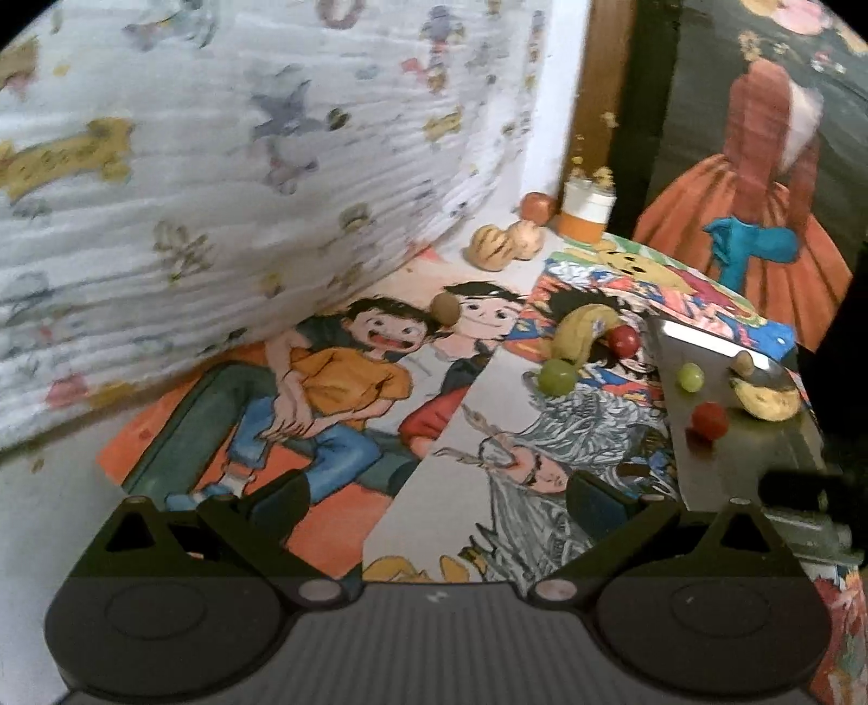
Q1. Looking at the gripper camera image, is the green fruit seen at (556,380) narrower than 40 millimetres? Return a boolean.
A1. True

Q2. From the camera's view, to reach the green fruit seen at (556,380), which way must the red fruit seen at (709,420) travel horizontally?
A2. Left.

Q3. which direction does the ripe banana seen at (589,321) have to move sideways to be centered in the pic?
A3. Left.

